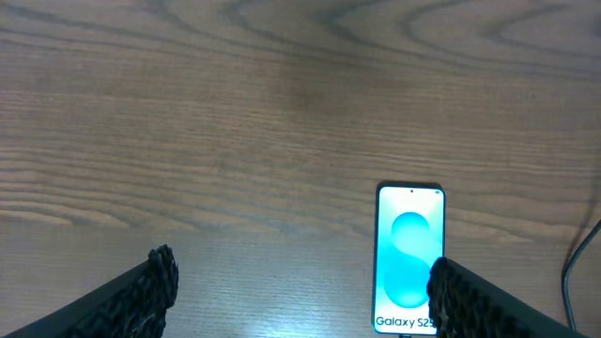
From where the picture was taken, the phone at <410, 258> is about thirty-three centimetres away.
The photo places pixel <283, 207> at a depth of thirty-three centimetres.
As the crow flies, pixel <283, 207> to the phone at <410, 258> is fifteen centimetres.
